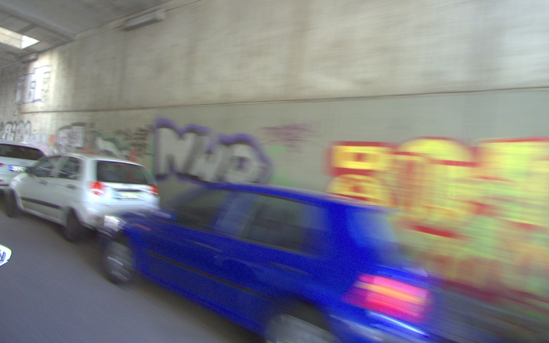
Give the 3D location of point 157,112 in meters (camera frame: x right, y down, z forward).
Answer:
(-2.88, -1.57, 6.90)

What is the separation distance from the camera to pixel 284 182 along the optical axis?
490 cm

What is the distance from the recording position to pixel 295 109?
4.87 meters

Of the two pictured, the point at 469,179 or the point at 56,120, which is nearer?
the point at 469,179

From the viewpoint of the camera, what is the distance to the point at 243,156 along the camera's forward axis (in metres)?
5.37

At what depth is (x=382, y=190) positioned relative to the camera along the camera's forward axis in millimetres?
4046

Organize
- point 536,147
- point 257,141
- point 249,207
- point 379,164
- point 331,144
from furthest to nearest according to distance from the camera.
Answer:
1. point 257,141
2. point 331,144
3. point 379,164
4. point 536,147
5. point 249,207

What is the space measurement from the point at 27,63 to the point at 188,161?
10966 millimetres

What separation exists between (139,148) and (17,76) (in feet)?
33.8

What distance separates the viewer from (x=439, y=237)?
3.62 metres

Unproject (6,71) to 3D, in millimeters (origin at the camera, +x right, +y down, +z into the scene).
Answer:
(-12834, -4934, 13439)

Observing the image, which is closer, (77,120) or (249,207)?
(249,207)

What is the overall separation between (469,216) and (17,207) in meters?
8.00

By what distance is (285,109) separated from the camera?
4.98 meters

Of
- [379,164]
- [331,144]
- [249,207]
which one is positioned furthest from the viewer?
[331,144]

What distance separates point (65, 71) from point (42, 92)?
186 centimetres

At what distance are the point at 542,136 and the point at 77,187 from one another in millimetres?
6588

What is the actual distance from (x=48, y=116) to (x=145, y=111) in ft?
19.8

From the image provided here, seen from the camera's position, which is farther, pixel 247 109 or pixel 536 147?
pixel 247 109

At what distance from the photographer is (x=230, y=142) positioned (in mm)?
5606

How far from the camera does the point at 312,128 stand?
4661mm

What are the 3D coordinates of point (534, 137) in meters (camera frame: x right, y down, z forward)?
(2.94, -0.45, 3.20)

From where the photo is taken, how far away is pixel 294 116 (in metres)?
4.86
